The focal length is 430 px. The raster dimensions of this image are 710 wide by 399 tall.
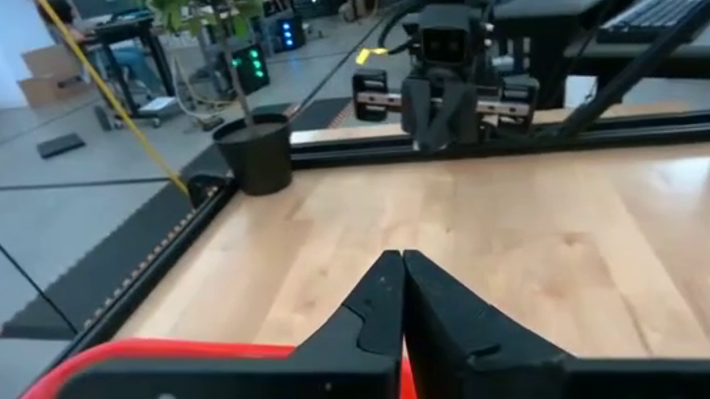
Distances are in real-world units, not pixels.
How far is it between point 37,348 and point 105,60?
3.45 meters

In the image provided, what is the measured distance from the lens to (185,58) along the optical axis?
4.62 meters

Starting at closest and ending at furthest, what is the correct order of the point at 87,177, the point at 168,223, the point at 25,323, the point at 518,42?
the point at 518,42 → the point at 25,323 → the point at 168,223 → the point at 87,177

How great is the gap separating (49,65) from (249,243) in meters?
6.22

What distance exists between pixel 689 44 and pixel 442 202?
1.825 feet

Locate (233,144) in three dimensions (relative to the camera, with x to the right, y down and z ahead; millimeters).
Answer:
(-173, -78, 612)

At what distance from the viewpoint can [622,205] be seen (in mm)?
479

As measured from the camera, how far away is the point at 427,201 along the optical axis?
0.56 m

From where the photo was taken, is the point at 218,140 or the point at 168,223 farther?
the point at 168,223

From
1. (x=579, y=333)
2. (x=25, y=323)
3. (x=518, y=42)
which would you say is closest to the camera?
(x=579, y=333)

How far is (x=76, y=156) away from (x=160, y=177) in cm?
141.1

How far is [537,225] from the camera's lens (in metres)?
0.48

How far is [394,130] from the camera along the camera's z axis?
0.78m

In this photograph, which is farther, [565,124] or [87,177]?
[87,177]

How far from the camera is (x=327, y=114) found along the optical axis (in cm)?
349.3

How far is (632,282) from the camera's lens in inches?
14.82

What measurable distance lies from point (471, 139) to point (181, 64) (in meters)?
4.77

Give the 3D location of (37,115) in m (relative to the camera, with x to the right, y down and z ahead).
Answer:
(-3.876, -1.025, 5.260)

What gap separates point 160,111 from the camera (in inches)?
166.71

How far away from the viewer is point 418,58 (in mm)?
424

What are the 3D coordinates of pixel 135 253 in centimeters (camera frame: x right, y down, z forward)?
(-113.1, 27.6, 221.6)

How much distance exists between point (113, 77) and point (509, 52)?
4.58 meters

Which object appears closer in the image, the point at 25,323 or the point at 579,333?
the point at 579,333
